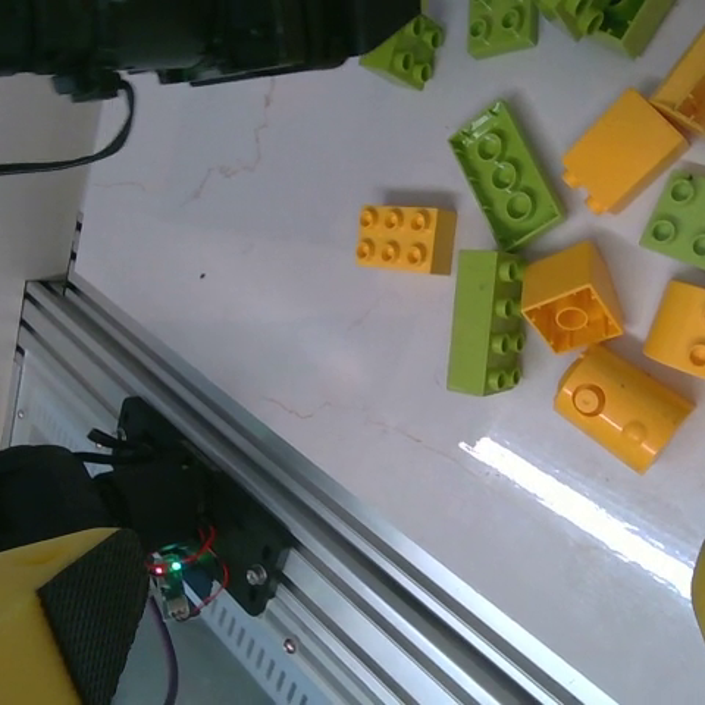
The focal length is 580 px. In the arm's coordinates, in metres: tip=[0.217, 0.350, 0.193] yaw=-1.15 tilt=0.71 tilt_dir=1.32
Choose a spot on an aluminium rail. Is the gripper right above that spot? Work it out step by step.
Aluminium rail: at (382, 544)
Where the gripper would land: (638, 427)
Gap right in the picture ≈ -0.147 m
Gap up in the picture ≈ -0.090 m
Picture right, in the arm's axes = (cos(yaw), sin(yaw)) = (cos(-1.15), sin(-1.15)) = (0.408, -0.913)
Picture up, in the arm's axes = (-sin(yaw), cos(yaw)) = (0.913, 0.408)
Move = gap right × picture right + gap up × picture up = -0.147 × (0.408, -0.913) + (-0.090) × (0.913, 0.408) = (-0.142, 0.097) m
Target = tip + move = (0.217, 0.350) + (-0.142, 0.097) = (0.075, 0.447) m
Distance to move = √((-0.142)² + 0.097²) = 0.172 m
Lined up (within 0.02 m)? 0.172 ≥ 0.02, so no
